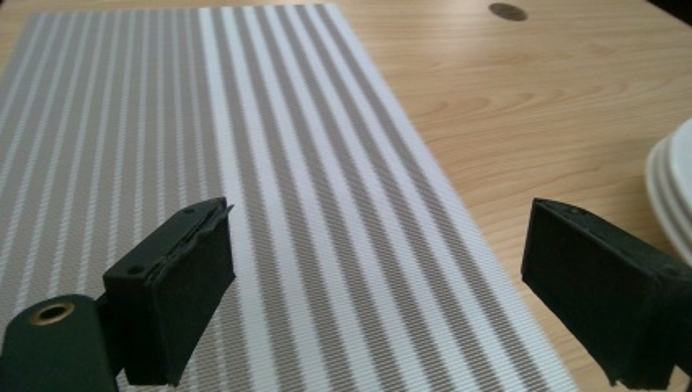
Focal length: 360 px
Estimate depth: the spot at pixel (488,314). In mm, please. ~191 mm.
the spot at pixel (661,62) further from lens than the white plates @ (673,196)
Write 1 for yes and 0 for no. 1
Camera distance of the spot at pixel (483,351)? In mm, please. ~178 mm.
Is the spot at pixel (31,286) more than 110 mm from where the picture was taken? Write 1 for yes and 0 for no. 1
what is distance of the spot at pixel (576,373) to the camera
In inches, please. ~7.0 in.
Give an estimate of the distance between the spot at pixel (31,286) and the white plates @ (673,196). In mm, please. ~347 mm.
